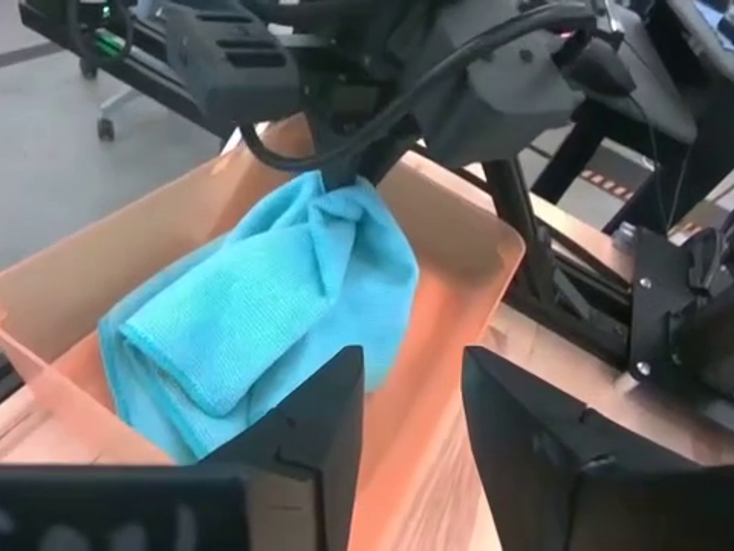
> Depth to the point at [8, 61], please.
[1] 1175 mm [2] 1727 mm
[2]
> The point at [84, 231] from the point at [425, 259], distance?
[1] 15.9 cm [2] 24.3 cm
[2]
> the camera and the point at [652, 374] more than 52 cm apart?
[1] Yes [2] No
[2]
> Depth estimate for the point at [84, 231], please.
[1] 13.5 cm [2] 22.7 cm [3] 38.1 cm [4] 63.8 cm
[2]
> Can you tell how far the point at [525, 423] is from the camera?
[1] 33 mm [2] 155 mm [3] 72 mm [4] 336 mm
[3]
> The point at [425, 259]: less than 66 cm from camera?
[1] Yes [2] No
[1]
